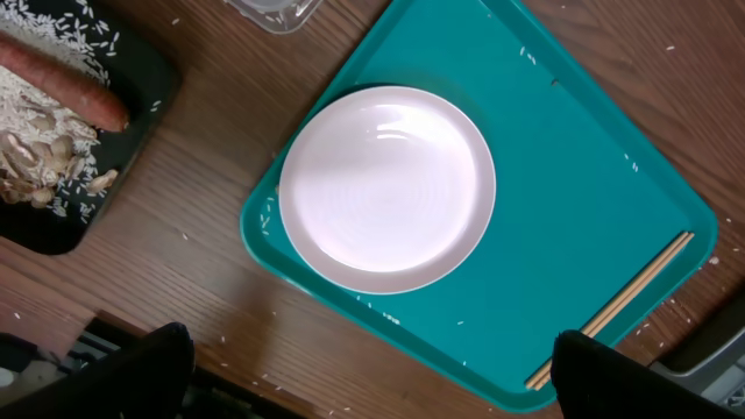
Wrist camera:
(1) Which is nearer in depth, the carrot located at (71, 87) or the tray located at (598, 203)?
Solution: the carrot
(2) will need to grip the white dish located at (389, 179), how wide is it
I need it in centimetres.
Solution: 19.1 centimetres
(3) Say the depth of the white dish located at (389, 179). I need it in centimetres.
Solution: 33.6 centimetres
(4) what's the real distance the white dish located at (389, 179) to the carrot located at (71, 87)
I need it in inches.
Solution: 9.6 inches
